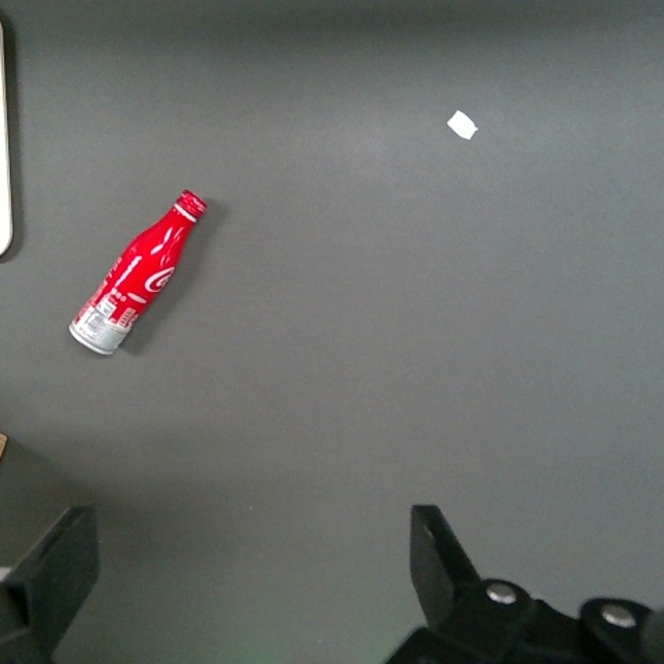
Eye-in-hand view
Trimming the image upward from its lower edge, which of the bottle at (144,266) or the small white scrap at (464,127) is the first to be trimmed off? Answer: the bottle
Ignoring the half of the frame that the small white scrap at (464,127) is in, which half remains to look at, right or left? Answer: left
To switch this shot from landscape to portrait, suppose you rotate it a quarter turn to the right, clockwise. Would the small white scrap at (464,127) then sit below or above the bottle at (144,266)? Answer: below
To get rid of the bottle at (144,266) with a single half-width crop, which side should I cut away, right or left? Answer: left
